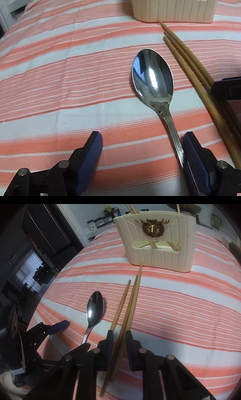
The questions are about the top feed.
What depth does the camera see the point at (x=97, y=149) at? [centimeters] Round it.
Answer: 11 centimeters.
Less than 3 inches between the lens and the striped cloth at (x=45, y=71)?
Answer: No.
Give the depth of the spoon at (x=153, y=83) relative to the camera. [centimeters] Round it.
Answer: 13 centimeters.
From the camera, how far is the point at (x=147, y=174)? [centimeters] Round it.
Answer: 10 centimeters.
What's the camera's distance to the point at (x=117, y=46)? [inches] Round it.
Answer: 8 inches.
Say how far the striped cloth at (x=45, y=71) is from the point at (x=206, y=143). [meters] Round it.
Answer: 0.21 meters.
